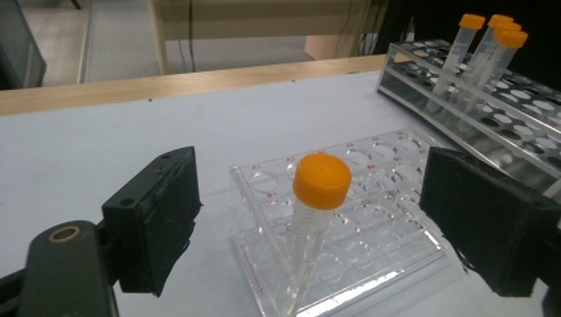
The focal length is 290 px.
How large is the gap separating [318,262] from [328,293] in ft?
0.19

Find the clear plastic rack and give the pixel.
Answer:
[384, 243]

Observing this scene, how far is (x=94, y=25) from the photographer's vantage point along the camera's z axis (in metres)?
2.38

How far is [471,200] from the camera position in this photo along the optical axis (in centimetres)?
8.1

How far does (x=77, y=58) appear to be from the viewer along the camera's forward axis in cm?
189.2

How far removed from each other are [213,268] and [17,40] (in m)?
1.66

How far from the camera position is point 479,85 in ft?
1.01

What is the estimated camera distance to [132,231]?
6.2cm

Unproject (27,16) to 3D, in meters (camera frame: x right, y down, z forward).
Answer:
(-2.090, -1.175, 2.360)

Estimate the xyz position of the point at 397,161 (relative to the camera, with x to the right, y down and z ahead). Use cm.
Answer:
(8.1, 0.2, 19.9)

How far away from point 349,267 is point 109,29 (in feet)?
9.36

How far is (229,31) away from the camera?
1.47 m

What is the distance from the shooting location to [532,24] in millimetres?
943

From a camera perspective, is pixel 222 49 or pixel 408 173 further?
pixel 222 49

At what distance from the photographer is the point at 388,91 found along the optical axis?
407 millimetres

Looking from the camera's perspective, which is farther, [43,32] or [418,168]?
[43,32]

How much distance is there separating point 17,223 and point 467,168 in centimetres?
27.8

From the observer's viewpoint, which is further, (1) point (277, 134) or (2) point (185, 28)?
(2) point (185, 28)

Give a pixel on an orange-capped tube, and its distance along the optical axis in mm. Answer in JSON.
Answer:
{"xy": [311, 218], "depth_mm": 112}
